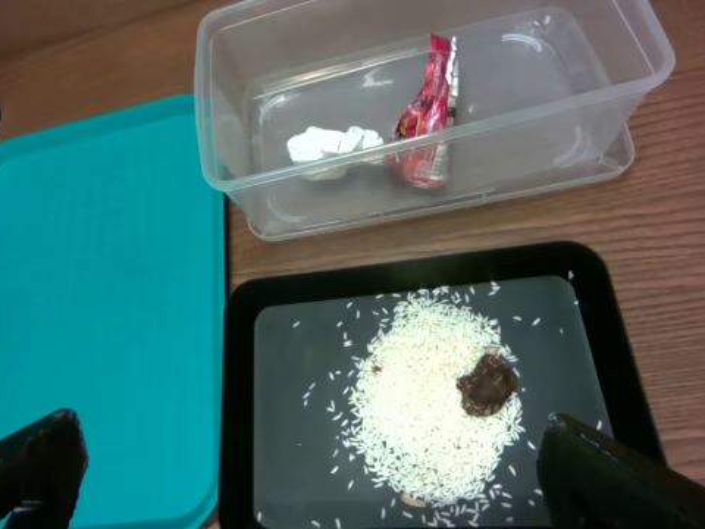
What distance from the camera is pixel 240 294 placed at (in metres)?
0.367

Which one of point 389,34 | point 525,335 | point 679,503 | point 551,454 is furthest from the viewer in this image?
point 389,34

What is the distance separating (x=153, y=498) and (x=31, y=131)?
0.444 meters

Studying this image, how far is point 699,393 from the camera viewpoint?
1.093 feet

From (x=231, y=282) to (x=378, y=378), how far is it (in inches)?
6.06

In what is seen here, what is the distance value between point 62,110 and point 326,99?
32.4 cm

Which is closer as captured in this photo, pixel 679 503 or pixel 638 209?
pixel 679 503

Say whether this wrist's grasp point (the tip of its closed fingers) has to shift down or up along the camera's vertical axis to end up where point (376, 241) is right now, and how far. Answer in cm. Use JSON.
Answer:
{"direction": "up", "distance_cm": 5.4}

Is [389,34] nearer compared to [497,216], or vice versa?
[497,216]

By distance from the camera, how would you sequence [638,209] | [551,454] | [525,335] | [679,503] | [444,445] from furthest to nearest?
1. [638,209]
2. [525,335]
3. [444,445]
4. [551,454]
5. [679,503]

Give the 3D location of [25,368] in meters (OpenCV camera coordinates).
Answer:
(-0.299, 0.095, 0.408)

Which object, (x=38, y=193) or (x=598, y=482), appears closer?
(x=598, y=482)

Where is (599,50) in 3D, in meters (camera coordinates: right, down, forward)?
(0.192, -0.167, 0.387)

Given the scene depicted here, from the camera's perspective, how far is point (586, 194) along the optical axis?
398mm

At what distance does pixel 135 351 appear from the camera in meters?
0.400

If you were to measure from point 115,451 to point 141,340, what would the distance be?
9.2cm

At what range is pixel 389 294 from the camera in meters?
0.387

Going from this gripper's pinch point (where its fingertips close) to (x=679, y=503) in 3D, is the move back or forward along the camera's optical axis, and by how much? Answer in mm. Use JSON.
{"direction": "back", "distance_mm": 29}

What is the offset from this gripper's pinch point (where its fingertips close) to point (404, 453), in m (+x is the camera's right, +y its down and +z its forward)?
(0.045, 0.098, 0.245)

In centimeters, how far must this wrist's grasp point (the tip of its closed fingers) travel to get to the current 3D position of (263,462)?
28.6

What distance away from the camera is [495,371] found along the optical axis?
33.6cm

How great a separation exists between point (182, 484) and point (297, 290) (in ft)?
0.566

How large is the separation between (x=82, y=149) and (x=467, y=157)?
40.9 cm

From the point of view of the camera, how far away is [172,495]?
1.151 ft

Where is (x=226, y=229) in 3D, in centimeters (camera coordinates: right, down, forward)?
(-11.8, -3.2, 43.6)

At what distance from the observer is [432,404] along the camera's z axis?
13.68 inches

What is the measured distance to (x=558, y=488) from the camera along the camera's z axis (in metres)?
0.092
